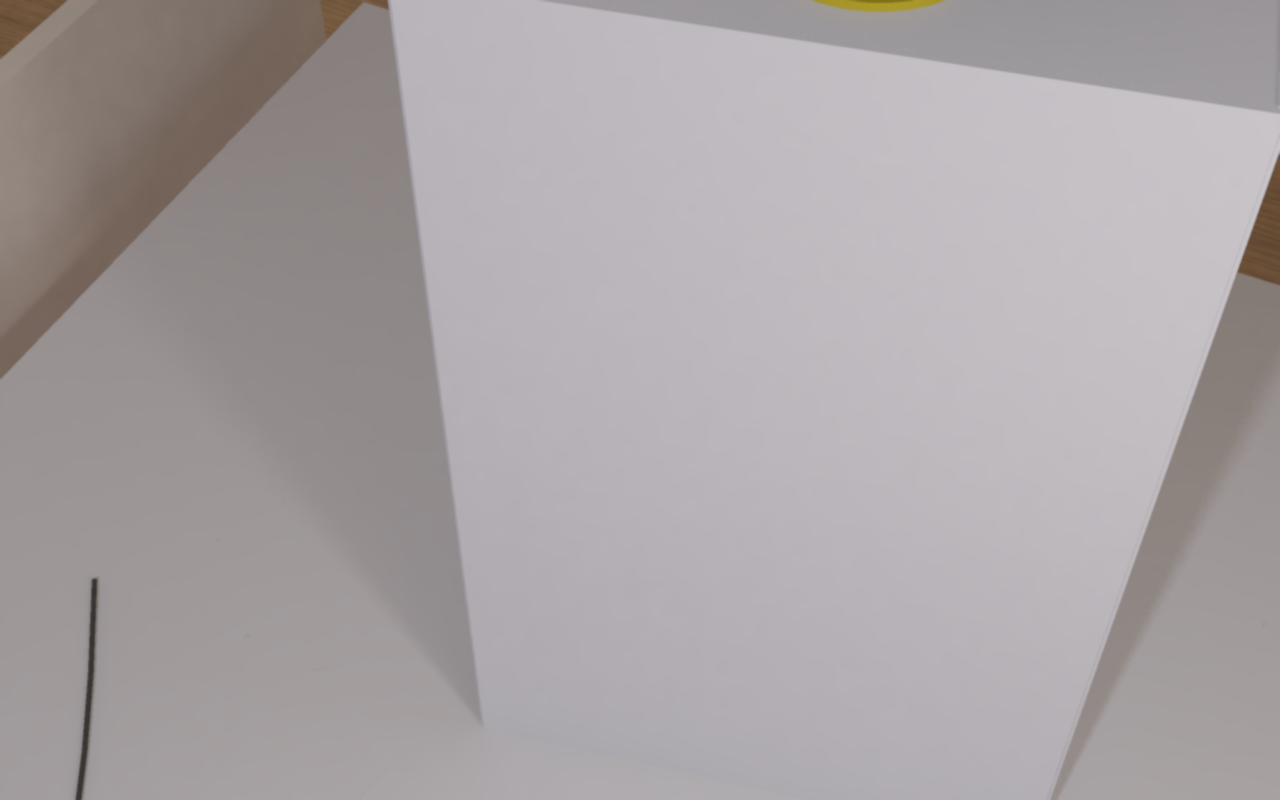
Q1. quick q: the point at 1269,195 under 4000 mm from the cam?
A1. Yes

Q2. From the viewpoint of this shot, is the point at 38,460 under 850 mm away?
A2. No

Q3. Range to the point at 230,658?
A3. 1112 mm

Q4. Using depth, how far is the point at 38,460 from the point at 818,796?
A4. 574 mm

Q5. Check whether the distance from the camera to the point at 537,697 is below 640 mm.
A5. No

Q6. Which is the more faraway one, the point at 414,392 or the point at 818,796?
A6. The point at 414,392

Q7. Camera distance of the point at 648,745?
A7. 1047 mm

